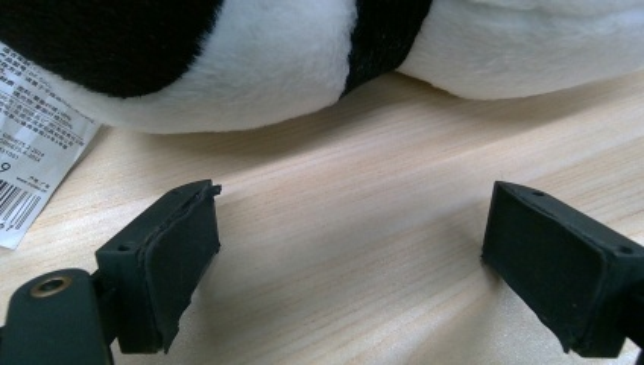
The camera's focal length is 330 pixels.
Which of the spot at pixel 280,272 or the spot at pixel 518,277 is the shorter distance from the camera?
spot at pixel 518,277
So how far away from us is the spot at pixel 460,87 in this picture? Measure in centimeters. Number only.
10.8
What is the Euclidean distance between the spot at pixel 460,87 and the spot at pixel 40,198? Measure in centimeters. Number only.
14.3
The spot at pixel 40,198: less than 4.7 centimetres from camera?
no
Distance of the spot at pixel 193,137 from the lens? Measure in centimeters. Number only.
12.5
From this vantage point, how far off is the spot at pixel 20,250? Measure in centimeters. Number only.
10.2
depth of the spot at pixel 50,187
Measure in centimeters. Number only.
11.0
